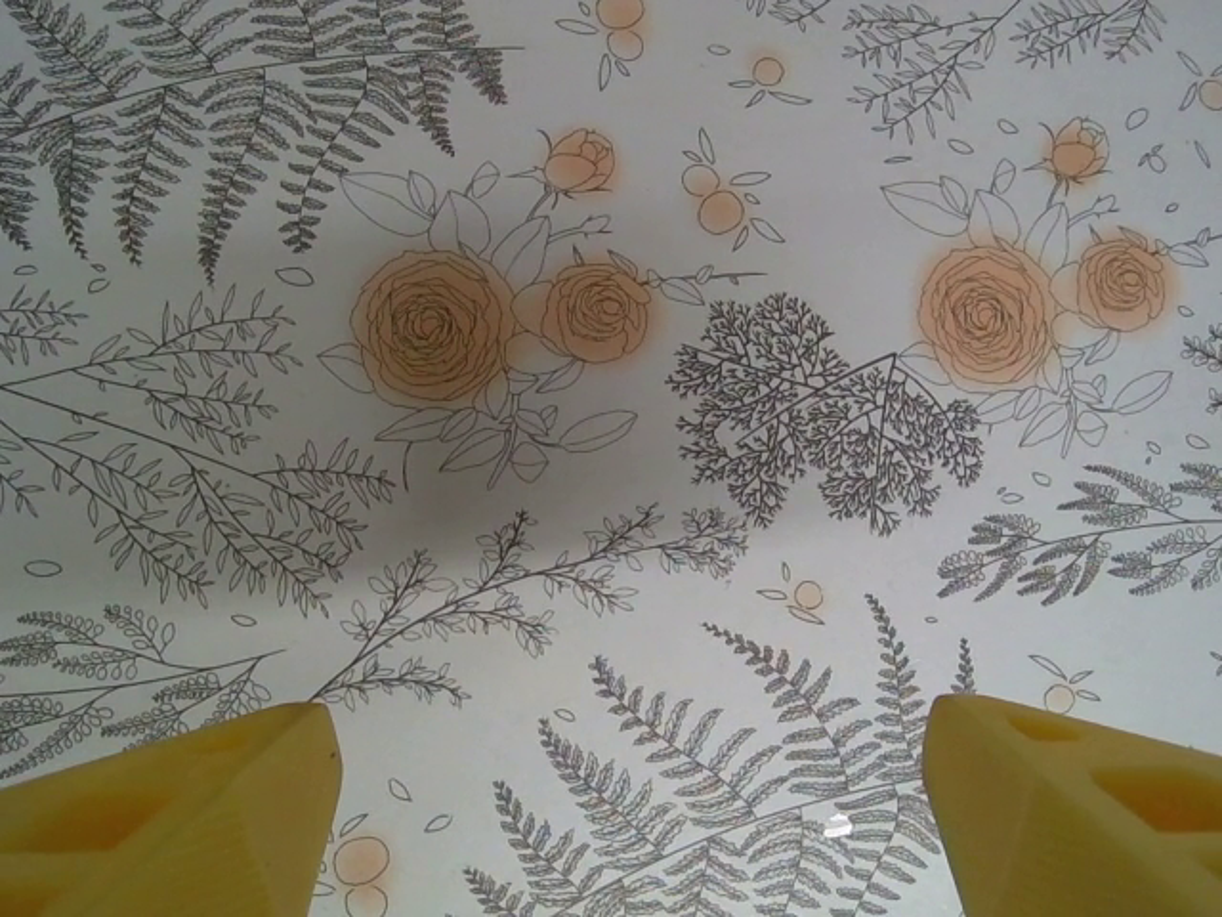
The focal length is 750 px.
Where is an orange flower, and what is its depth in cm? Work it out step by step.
Position in the image: (430, 316)
Edges: (354, 328), (512, 328)
Apparent size = 512 - 354 = 158 px
Physical size: about 3.9 cm
Depth = focal length * physical size / apparent size = 750 * 3.9 / 158 = 18.5 cm
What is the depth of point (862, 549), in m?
0.193
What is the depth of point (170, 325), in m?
0.180
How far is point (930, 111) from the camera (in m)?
0.205
